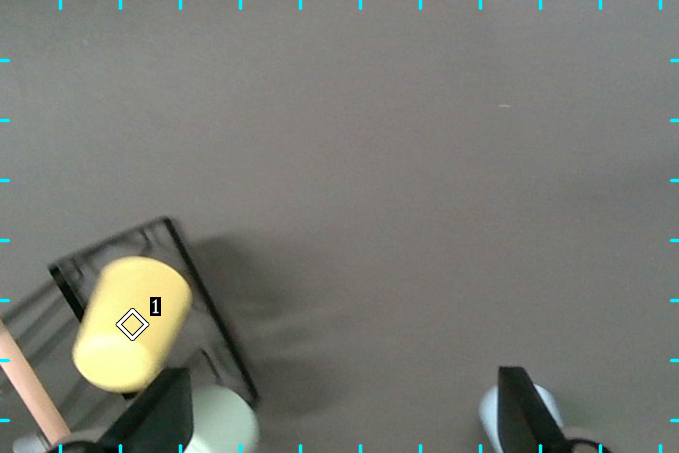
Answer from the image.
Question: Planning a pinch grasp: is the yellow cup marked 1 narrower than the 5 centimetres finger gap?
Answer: no

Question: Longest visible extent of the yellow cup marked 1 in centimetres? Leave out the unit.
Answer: 10.5

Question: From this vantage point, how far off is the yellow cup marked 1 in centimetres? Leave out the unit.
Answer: 38.7

